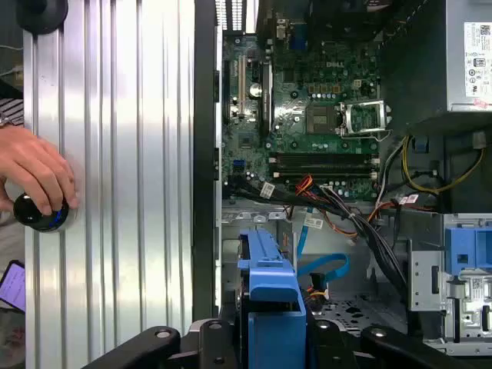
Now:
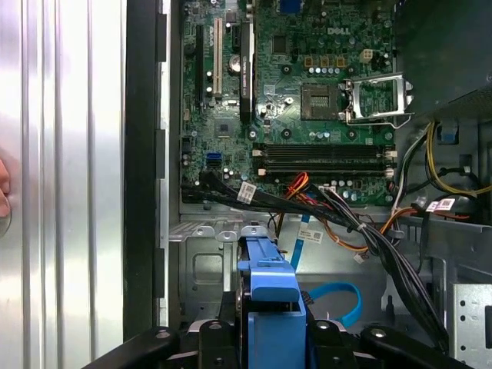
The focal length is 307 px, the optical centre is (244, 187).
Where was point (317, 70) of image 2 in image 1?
[318, 95]
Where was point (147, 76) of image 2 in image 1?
[208, 112]
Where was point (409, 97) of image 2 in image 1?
[388, 117]
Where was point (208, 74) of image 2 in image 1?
[234, 98]
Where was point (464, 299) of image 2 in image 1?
[418, 261]
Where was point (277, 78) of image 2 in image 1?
[287, 101]
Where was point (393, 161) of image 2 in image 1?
[377, 166]
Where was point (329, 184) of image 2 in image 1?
[327, 184]
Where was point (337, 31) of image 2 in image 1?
[333, 65]
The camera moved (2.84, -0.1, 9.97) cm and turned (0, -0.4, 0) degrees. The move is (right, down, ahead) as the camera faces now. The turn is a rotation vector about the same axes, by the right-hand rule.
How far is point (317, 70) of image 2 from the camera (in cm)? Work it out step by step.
In image 1: (318, 95)
Lens distortion: small
Corrected for the turn = (318, 95) rotated by (0, 0.4, 0) degrees = (320, 95)
Shift in y = 95 - 70 = 25 px
Pixels from centre = 95 - 187 = -92 px
Depth = (focal length * move down - pixels from centre * move ahead) / shift = (307 * (-0.1) - (-92) * 9.97) / 25 = (-30.7 - (-917.24)) / 25 = 886.54 / 25 = 35.5 cm
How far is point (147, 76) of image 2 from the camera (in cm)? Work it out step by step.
In image 1: (208, 112)
Lens distortion: small
Corrected for the turn = (208, 112) rotated by (0, 0.4, 0) degrees = (210, 112)
Shift in x = 210 - 147 = 63 px
Pixels from centre = 210 - 244 = -34 px
Depth = (focal length * move right - pixels from centre * move ahead) / shift = (307 * 2.84 - (-34) * 9.97) / 63 = (871.88 - (-338.98)) / 63 = 1210.86 / 63 = 19.2 cm
